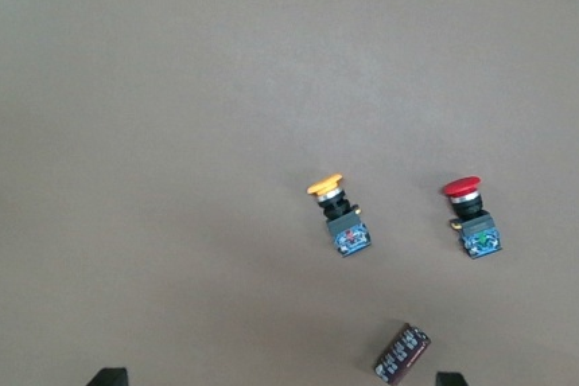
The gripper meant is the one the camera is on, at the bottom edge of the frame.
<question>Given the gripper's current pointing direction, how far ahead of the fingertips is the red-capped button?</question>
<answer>about 36.1 cm</answer>
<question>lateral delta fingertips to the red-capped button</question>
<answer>right: 15.3 cm</answer>
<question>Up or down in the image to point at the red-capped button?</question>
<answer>up</answer>
